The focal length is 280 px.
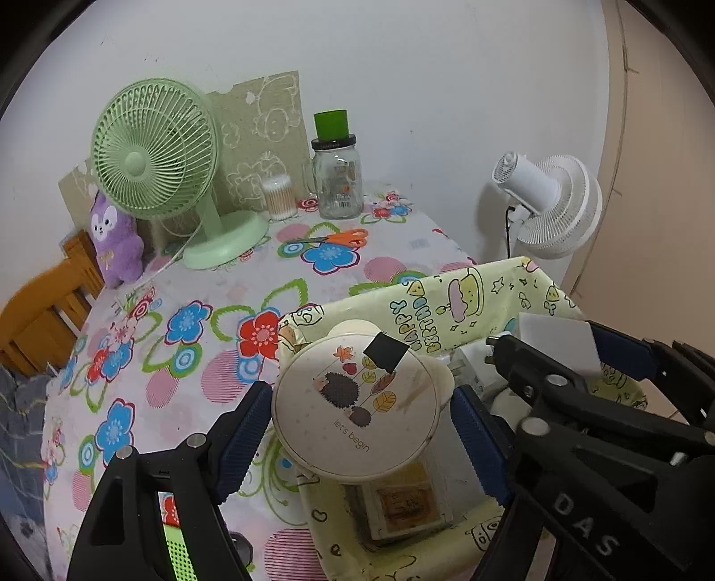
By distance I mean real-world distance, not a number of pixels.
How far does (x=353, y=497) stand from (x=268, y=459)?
0.316 ft

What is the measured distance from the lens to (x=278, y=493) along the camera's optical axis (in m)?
0.170

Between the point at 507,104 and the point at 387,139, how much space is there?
1.184 feet

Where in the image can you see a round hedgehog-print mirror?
[355, 406]

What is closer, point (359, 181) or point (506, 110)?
point (359, 181)

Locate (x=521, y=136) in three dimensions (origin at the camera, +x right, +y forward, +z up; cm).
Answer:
(44.7, 54.9, 48.9)

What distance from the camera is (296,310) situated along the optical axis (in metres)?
0.305

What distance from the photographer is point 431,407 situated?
108mm

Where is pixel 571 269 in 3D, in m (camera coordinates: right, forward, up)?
(0.945, 0.955, 0.193)

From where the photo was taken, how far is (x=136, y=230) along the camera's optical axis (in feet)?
1.305

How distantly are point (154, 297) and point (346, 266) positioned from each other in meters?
0.322

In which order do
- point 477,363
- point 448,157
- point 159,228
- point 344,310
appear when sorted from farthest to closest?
1. point 448,157
2. point 159,228
3. point 477,363
4. point 344,310

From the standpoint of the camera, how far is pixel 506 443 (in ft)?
0.225

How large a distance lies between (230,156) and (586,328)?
58.4 cm

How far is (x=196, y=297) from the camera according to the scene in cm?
34.3

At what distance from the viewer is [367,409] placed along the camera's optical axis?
10.9 cm

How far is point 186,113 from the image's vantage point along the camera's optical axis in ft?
0.673
